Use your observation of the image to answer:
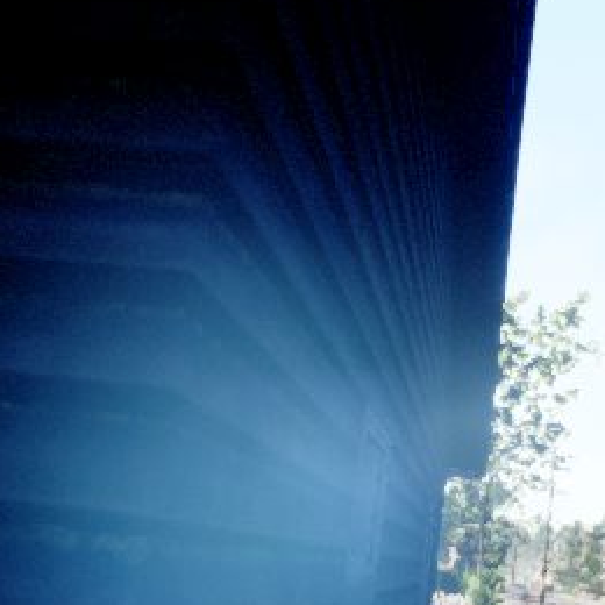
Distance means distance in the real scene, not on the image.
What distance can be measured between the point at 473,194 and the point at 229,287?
621 centimetres

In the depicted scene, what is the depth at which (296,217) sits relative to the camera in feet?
7.15

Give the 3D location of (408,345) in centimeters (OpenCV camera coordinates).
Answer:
(71, 29, 492)

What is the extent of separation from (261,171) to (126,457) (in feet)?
2.57

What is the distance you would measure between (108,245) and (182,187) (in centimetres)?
18

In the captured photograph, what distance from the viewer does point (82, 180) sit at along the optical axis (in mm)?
1617

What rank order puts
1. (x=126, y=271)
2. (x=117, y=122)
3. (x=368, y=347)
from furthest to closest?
(x=368, y=347) → (x=117, y=122) → (x=126, y=271)

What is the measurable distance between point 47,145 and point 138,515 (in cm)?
77

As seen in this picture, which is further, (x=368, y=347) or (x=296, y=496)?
(x=368, y=347)

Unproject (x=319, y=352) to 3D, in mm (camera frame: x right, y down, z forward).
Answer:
(64, 173, 2533)

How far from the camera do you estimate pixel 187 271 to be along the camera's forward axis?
1.50 meters

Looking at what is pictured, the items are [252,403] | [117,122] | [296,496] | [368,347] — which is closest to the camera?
[117,122]

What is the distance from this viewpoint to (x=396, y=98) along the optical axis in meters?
3.74

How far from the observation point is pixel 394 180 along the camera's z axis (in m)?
3.84

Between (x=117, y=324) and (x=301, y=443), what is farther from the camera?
(x=301, y=443)

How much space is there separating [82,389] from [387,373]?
109 inches

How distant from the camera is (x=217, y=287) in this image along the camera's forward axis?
1.63m

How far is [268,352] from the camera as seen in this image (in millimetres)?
1988

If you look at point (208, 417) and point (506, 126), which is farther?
point (506, 126)

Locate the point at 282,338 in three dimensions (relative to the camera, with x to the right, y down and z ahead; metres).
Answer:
(-0.05, 0.11, 2.10)

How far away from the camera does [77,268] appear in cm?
155

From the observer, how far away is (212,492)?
5.38 feet

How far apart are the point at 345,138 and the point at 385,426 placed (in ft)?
6.29
